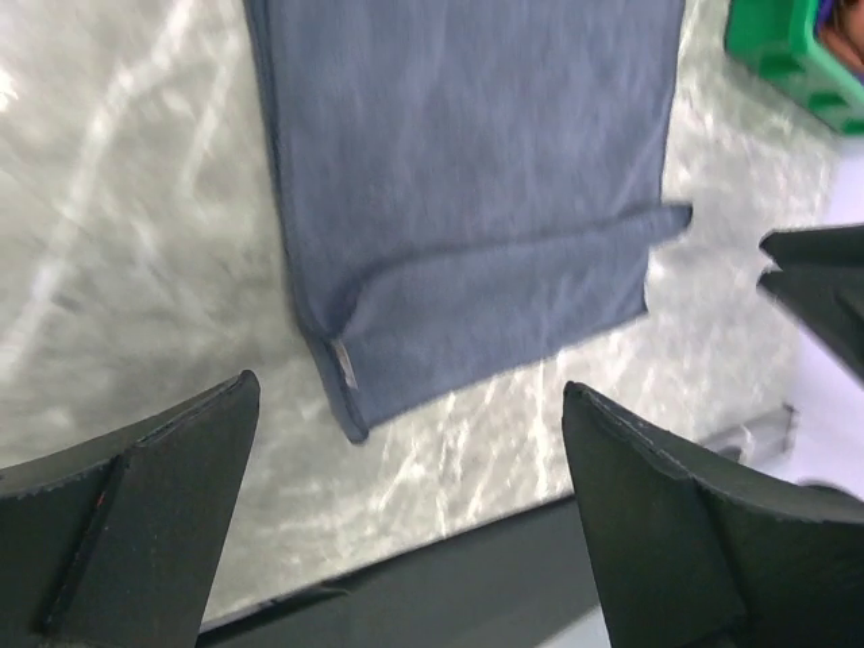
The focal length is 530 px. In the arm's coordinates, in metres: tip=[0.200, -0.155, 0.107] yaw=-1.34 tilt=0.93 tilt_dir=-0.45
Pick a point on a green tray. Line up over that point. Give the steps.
Green tray: at (770, 33)
Spot straight below the gripper: (265, 330)
Offset right in the picture ≈ 0.372 m
Offset up in the picture ≈ 0.182 m
Picture right, in the arm's axes = (cos(yaw), sin(yaw)) = (cos(-1.34), sin(-1.34)) = (0.229, -0.973)
Picture up, in the arm's axes = (-sin(yaw), cos(yaw)) = (0.973, 0.229)
Move = offset right · picture right + offset up · picture up = 0.372 · (0.229, -0.973) + 0.182 · (0.973, 0.229) = (0.262, -0.320) m
New position = tip + move = (0.200, -0.155) + (0.262, -0.320) = (0.462, -0.475) m
Distance to move = √(0.262² + (-0.320)²) = 0.414 m
Lined up to begin with (within 0.02 m)? 0.414 ≥ 0.02, so no
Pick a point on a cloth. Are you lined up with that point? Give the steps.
Cloth: at (469, 149)
Spot straight below the gripper: (265, 330)
Offset right in the picture ≈ 0.108 m
Offset up in the picture ≈ 0.082 m
Picture right, in the arm's axes = (cos(yaw), sin(yaw)) = (cos(-1.34), sin(-1.34)) = (0.229, -0.973)
Picture up, in the arm's axes = (-sin(yaw), cos(yaw)) = (0.973, 0.229)
Move = offset right · picture right + offset up · picture up = 0.108 · (0.229, -0.973) + 0.082 · (0.973, 0.229) = (0.105, -0.086) m
New position = tip + move = (0.200, -0.155) + (0.105, -0.086) = (0.305, -0.241) m
Distance to move = √(0.105² + (-0.086)²) = 0.136 m
Lined up (within 0.02 m)? 0.136 ≥ 0.02, so no
